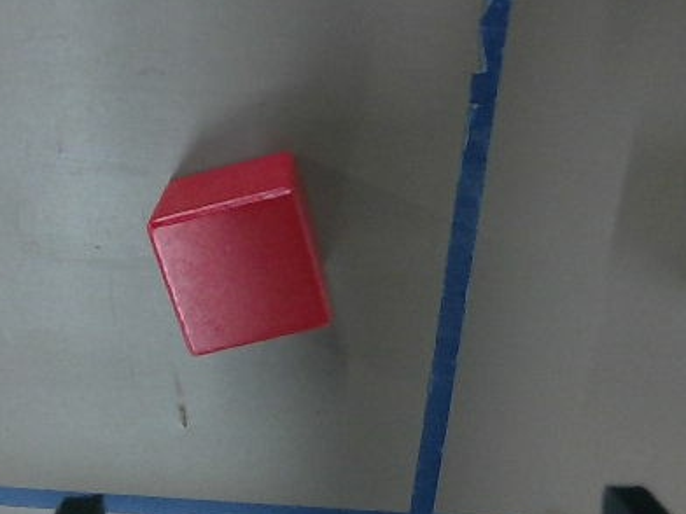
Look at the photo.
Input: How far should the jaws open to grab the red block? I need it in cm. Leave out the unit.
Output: 4.9
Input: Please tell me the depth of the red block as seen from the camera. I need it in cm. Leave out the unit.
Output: 25.4
